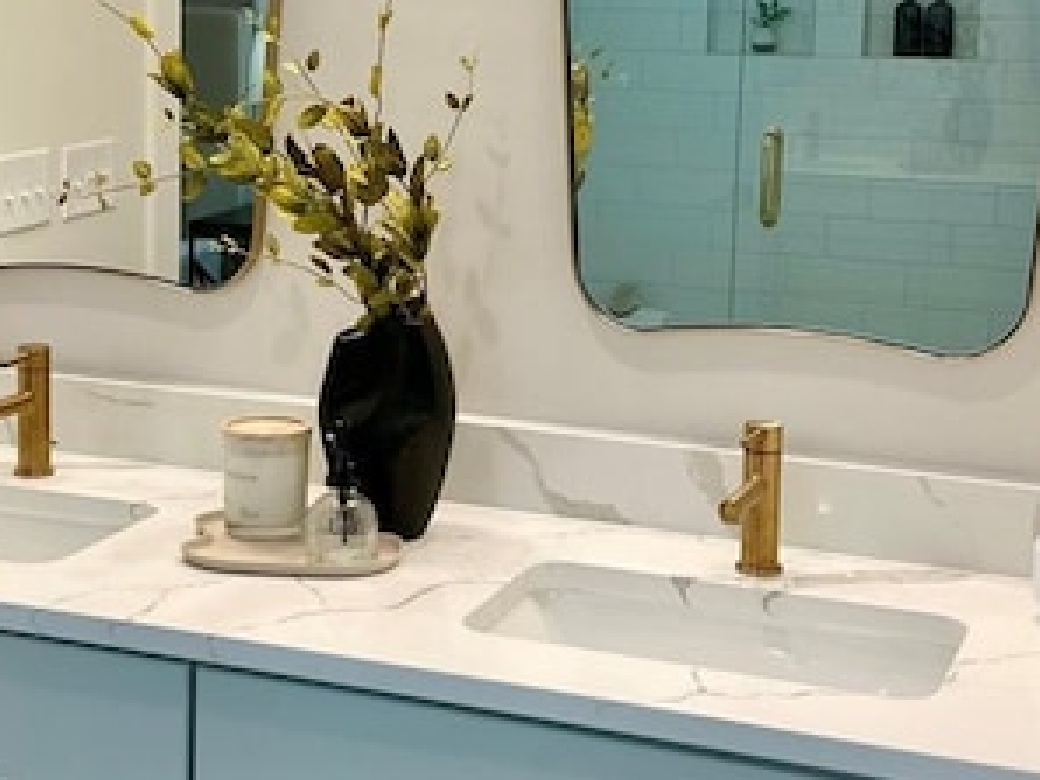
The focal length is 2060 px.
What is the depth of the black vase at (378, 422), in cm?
214.1
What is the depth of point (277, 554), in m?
2.057
